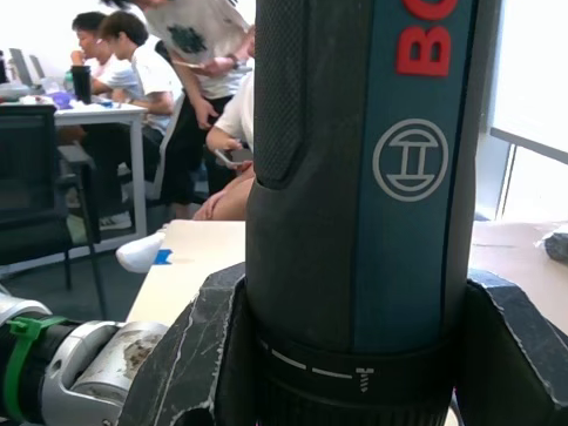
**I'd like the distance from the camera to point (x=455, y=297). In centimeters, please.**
Its depth is about 7.3 cm.

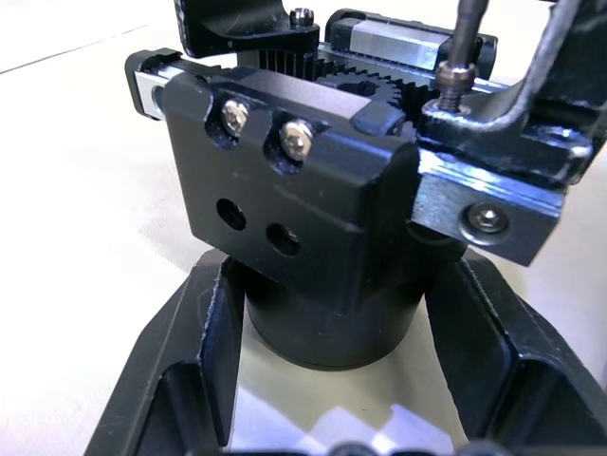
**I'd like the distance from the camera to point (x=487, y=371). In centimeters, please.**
Its depth is about 6.0 cm.

